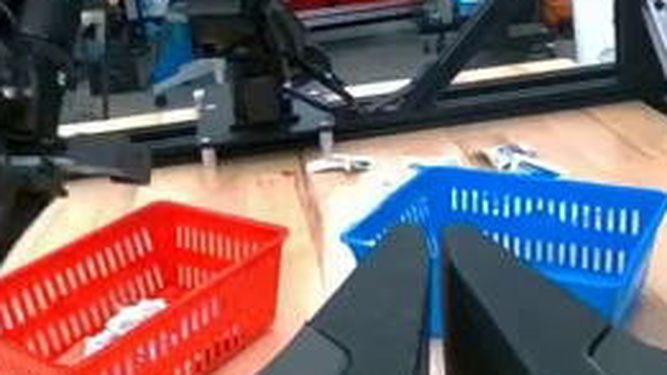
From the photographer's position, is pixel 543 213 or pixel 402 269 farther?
pixel 543 213

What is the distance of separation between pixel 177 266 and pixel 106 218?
177 millimetres

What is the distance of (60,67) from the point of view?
50.9 cm

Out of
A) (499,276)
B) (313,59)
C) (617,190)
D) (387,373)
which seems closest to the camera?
(387,373)

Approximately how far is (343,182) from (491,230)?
0.197 metres

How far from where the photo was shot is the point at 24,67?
491mm

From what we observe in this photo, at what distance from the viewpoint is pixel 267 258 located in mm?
451

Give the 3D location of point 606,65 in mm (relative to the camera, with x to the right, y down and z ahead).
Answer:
(275, -124, 817)

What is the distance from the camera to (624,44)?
78.2 centimetres

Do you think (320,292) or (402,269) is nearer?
(402,269)

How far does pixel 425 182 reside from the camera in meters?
0.514

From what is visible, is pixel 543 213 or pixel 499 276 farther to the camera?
pixel 543 213

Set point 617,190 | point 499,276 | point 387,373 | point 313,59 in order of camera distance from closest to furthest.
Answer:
point 387,373, point 499,276, point 617,190, point 313,59

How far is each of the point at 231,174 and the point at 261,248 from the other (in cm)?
29.1

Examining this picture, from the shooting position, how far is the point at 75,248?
485 millimetres

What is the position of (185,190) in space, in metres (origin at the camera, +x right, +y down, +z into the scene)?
(-0.125, 0.001, 0.711)

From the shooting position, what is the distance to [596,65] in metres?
0.822

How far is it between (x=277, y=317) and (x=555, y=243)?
0.550 feet

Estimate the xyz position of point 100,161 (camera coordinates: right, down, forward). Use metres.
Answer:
(-0.141, -0.016, 0.510)

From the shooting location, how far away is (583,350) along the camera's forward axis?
70 millimetres

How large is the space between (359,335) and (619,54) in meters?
0.781

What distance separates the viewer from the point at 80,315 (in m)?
0.481

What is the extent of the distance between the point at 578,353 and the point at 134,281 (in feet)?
1.519
